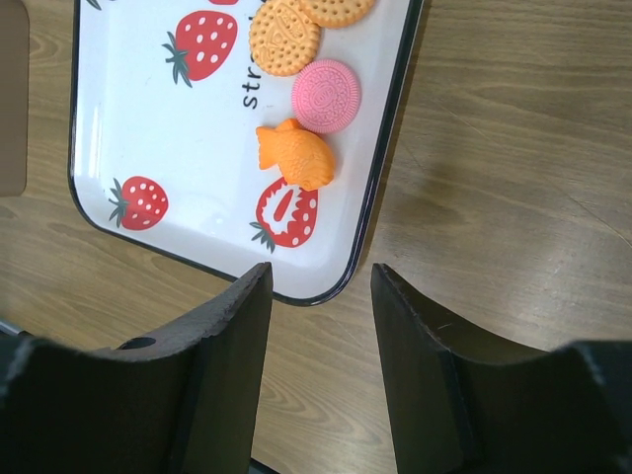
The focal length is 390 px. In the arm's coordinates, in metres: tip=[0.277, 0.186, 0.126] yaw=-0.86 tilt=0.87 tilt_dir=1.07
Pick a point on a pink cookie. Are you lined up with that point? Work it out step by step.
Pink cookie: at (326, 96)
Going straight down, the gripper lands at: (386, 251)
Offset right in the picture ≈ -0.033 m
Offset up in the picture ≈ 0.097 m
Picture right, in the arm's axes = (cos(yaw), sin(yaw)) = (cos(-0.86), sin(-0.86)) = (0.652, -0.758)
Picture up, in the arm's axes = (-sin(yaw), cos(yaw)) = (0.758, 0.652)
Move = offset right × picture right + offset up × picture up = -0.033 × (0.652, -0.758) + 0.097 × (0.758, 0.652) = (0.052, 0.088) m
New position = tip + move = (0.277, 0.186) + (0.052, 0.088) = (0.329, 0.274) m
Length of the move = √(0.052² + 0.088²) = 0.102 m
Lined up (within 0.02 m)? 0.102 ≥ 0.02, so no
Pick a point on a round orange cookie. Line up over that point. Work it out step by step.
Round orange cookie: at (284, 38)
Going straight down, the gripper lands at: (386, 251)
Offset right in the picture ≈ -0.057 m
Offset up in the picture ≈ 0.133 m
Picture right, in the arm's axes = (cos(yaw), sin(yaw)) = (cos(-0.86), sin(-0.86)) = (0.652, -0.758)
Picture up, in the arm's axes = (-sin(yaw), cos(yaw)) = (0.758, 0.652)
Move = offset right × picture right + offset up × picture up = -0.057 × (0.652, -0.758) + 0.133 × (0.758, 0.652) = (0.064, 0.130) m
New position = tip + move = (0.277, 0.186) + (0.064, 0.130) = (0.341, 0.316) m
Length of the move = √(0.064² + 0.130²) = 0.145 m
Already lined up (within 0.02 m)? 0.145 ≥ 0.02, so no
